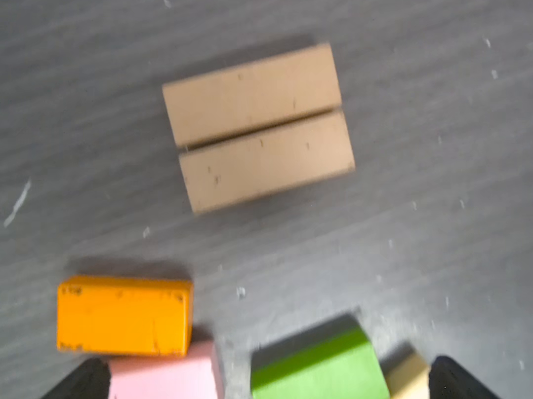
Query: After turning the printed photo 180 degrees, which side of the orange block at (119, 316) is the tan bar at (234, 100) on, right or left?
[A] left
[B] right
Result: [A] left
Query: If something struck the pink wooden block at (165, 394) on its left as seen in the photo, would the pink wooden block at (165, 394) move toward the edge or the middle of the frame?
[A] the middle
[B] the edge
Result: [A] the middle
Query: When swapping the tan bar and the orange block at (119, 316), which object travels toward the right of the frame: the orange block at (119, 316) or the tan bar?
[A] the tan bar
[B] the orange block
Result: [B] the orange block
